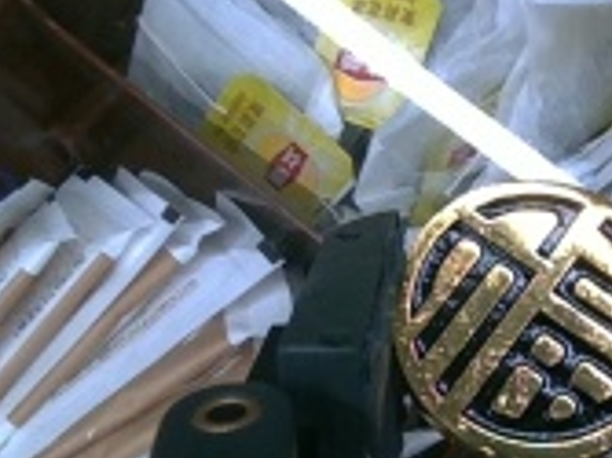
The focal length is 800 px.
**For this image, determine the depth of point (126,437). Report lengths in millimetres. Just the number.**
153

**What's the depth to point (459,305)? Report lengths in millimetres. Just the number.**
86

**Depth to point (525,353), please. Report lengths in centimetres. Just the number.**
8.3

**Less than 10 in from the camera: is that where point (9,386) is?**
Yes.

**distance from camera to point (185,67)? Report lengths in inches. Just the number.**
7.0

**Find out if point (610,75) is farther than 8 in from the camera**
No.

